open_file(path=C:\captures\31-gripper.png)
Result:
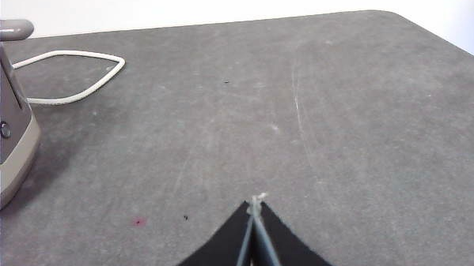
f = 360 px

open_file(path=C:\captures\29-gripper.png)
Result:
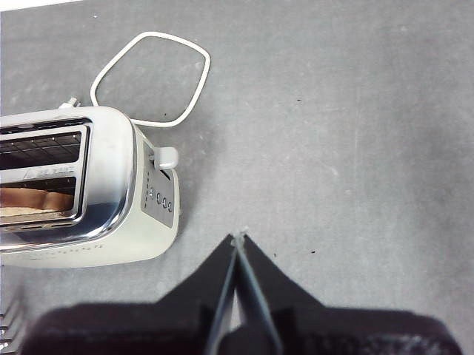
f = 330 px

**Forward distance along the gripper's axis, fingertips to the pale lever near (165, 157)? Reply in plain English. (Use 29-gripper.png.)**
About 0.254 m along the axis.

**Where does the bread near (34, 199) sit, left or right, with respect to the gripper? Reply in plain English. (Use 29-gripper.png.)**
Left, I think.

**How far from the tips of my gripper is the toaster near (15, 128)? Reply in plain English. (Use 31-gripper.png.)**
0.265 m in a straight line.

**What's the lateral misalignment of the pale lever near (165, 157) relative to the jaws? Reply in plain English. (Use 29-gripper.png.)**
0.089 m left, roughly.

